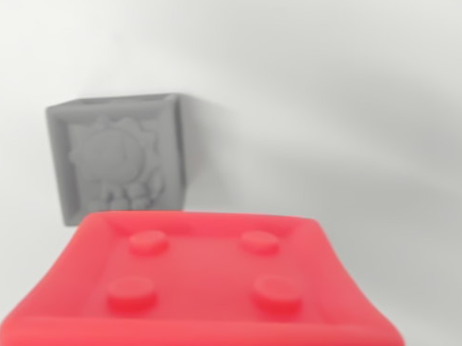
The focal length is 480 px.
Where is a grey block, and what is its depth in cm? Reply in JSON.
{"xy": [116, 145], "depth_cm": 21.3}
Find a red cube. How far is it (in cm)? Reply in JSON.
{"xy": [174, 326], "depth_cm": 6.7}
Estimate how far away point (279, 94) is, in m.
0.256
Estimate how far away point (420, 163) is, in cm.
26.6
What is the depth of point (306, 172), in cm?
26.8
